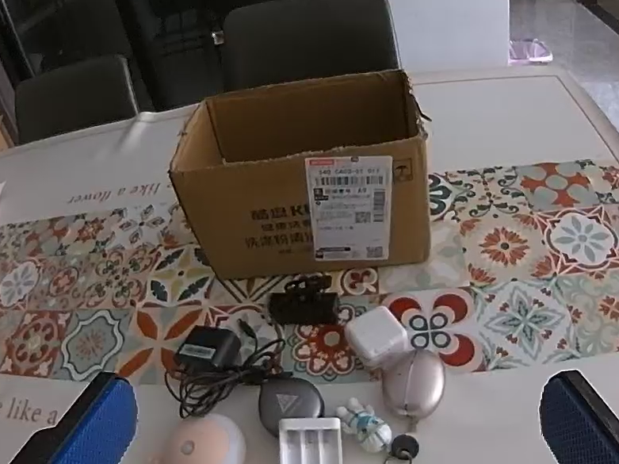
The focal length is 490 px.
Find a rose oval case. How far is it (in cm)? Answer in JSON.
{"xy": [414, 389], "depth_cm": 37.1}
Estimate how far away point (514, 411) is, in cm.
36.9
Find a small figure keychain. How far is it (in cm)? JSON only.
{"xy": [371, 429], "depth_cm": 35.4}
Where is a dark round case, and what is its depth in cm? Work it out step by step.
Location: (289, 405)
Opposite edges: (258, 415), (316, 387)
Apparent size = √((316 − 258)² + (415 − 387)²) = 64 px
True size ≈ 5.4 cm
Distance from the camera = focal length × true size / apparent size = 490 × 5.4 / 64 = 41.3 cm
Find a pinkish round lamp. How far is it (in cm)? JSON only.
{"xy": [204, 453], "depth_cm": 35.0}
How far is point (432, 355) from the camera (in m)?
0.395
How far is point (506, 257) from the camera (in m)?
0.491
